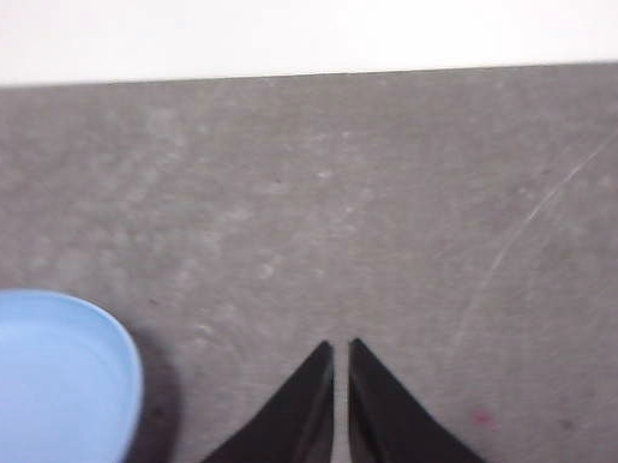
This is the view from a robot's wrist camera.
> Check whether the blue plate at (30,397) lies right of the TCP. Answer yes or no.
no
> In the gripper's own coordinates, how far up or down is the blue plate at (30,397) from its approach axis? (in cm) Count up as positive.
-11.2
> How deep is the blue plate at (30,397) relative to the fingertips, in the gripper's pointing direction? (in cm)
12.8
